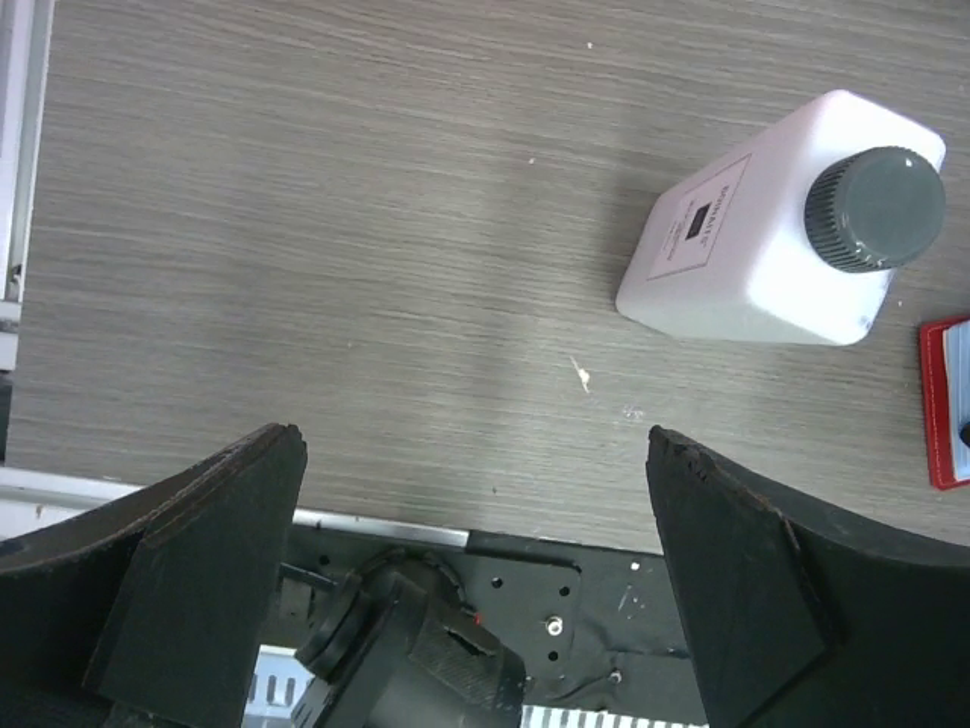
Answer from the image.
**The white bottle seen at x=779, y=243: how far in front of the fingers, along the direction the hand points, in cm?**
6.4 centimeters

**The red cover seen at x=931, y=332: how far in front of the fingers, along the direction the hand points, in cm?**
15.8 centimeters

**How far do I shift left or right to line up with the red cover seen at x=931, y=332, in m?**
0.271 meters right

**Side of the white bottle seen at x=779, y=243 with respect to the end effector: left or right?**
right

